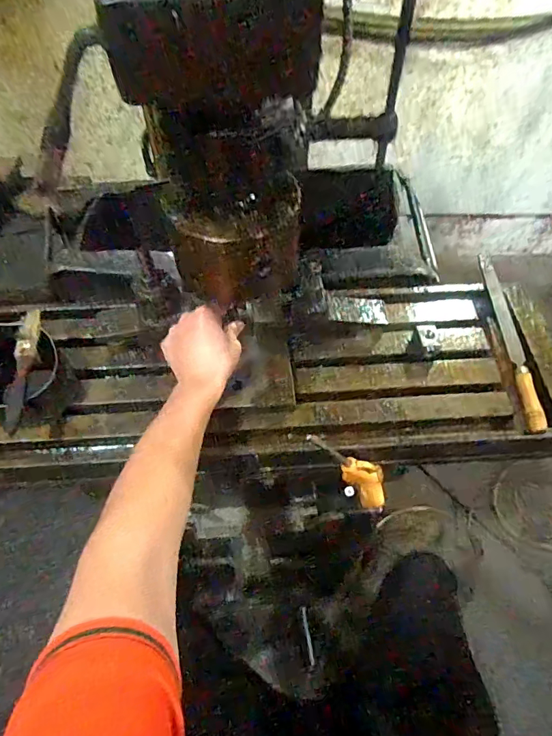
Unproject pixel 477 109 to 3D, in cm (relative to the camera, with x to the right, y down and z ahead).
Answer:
(63.6, -79.9, 158.1)

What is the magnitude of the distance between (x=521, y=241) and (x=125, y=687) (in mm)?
2200

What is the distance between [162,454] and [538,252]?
213.5cm

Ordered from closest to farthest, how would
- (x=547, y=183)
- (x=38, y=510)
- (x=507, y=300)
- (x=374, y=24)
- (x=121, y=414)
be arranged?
(x=38, y=510) < (x=121, y=414) < (x=507, y=300) < (x=374, y=24) < (x=547, y=183)

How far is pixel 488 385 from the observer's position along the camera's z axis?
0.549 metres

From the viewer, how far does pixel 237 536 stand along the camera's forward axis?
62.1 cm

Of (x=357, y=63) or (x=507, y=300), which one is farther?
(x=357, y=63)

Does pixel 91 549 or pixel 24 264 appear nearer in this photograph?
pixel 91 549

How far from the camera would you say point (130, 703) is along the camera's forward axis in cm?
20.2

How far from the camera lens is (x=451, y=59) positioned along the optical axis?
146.6 centimetres

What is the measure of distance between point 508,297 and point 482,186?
137.0 cm

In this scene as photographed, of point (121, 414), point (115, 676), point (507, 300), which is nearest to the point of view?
point (115, 676)

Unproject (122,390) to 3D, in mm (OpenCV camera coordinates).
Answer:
(-190, 32, 560)

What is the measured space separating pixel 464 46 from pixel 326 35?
821 mm

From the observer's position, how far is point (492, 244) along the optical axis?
1.968 meters

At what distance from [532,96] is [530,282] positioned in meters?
0.785

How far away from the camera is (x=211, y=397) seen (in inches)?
18.29

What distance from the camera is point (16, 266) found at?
1.470 meters

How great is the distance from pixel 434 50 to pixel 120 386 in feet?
4.699

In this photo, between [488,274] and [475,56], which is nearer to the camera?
[488,274]

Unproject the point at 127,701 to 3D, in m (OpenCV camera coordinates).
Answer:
(-0.073, 0.163, 0.203)

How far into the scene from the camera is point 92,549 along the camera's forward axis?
0.929ft

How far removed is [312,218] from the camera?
61.1cm
